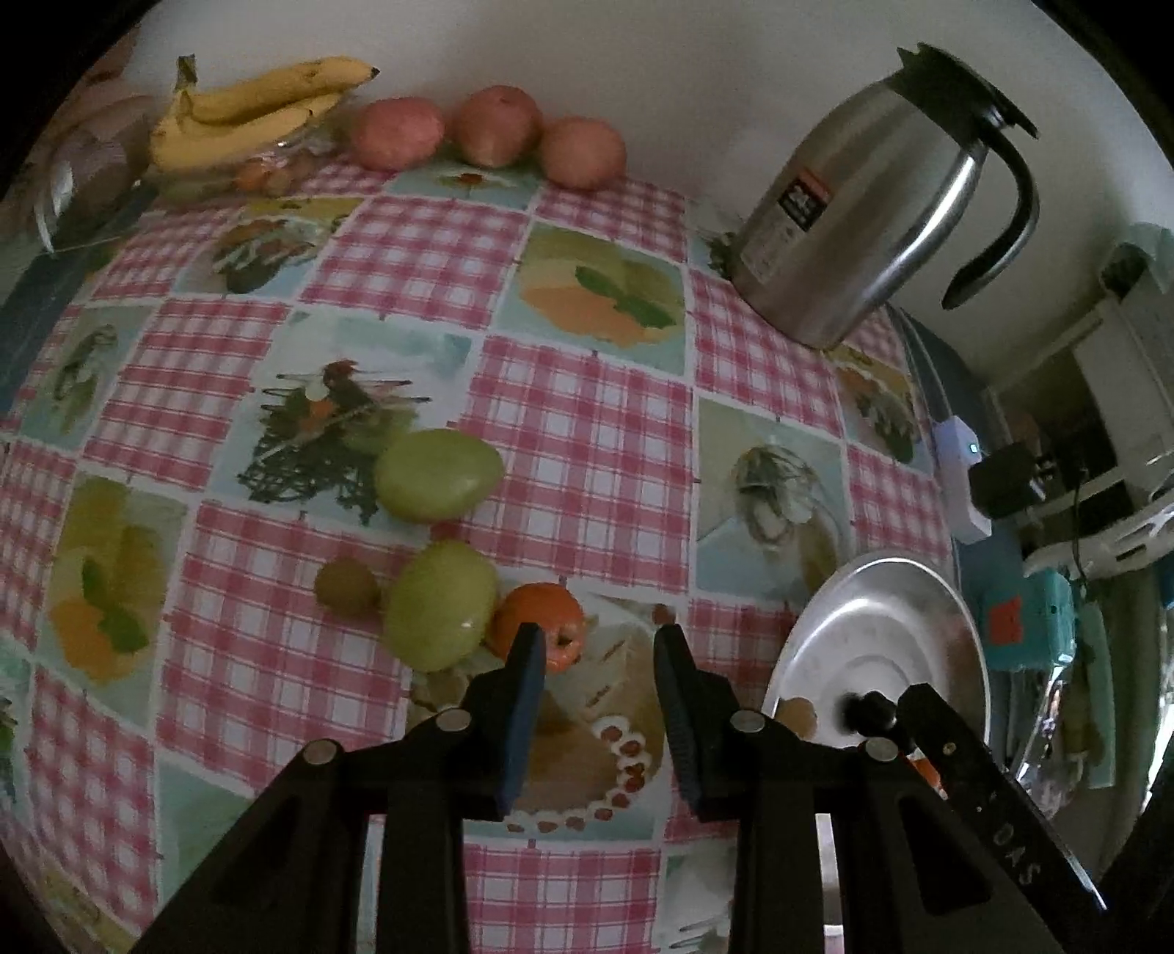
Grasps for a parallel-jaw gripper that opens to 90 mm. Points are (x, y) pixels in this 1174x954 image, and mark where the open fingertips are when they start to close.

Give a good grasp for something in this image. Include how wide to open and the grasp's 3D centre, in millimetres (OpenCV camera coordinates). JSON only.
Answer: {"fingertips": [[375, 432], [519, 539]], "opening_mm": 84, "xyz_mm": [-66, -15, 189]}

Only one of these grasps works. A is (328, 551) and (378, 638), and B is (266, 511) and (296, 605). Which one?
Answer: A

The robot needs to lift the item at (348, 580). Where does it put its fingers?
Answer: [[327, 639], [381, 549]]

